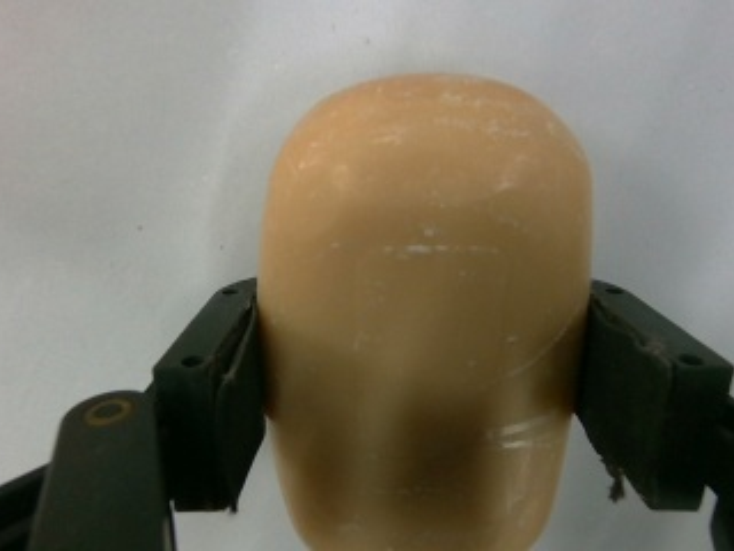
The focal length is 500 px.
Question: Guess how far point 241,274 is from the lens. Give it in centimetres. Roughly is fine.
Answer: Maybe 11 centimetres.

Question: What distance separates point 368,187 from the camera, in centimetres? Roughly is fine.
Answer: I'd estimate 7 centimetres.

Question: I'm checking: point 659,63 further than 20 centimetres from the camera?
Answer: no

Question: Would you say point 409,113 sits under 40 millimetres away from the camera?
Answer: no

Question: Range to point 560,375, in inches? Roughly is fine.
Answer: Roughly 3 inches from the viewpoint.

